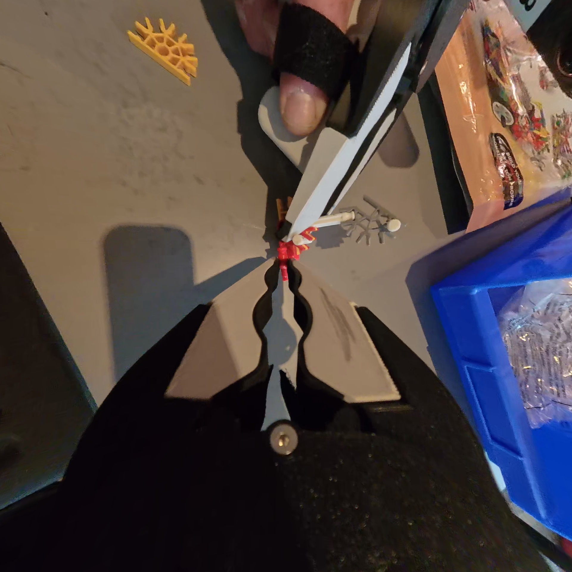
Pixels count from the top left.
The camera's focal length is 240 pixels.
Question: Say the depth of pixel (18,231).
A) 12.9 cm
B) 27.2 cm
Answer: A) 12.9 cm

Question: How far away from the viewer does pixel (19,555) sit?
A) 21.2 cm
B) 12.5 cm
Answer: B) 12.5 cm

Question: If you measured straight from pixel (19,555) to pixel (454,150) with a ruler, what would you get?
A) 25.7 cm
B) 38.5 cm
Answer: B) 38.5 cm

